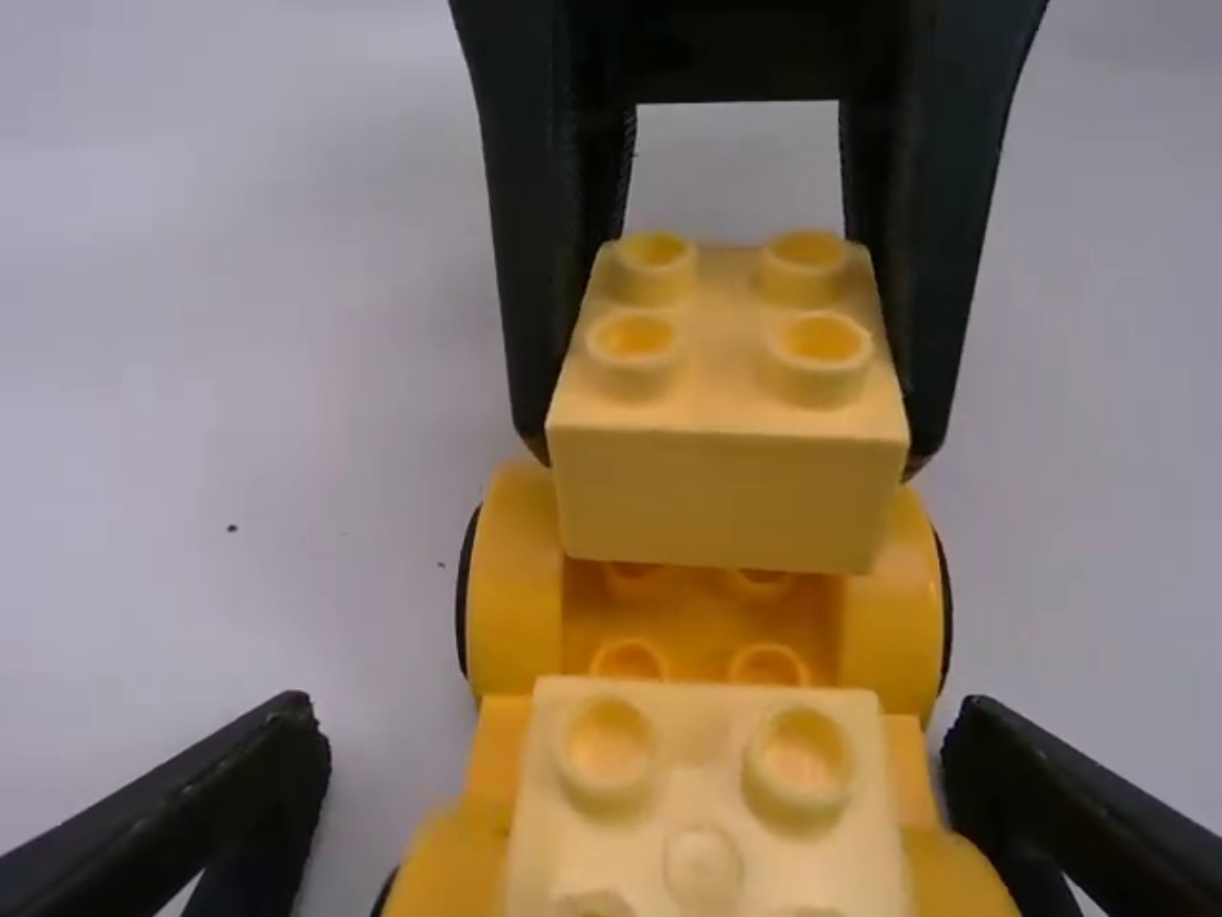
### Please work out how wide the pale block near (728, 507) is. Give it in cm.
3.3 cm wide.

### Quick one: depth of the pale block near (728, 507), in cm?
Roughly 7.4 cm from the viewpoint.

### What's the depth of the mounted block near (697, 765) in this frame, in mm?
The camera is 65 mm from the mounted block near (697, 765).

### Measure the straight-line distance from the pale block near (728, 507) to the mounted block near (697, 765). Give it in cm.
That's roughly 2.4 cm.

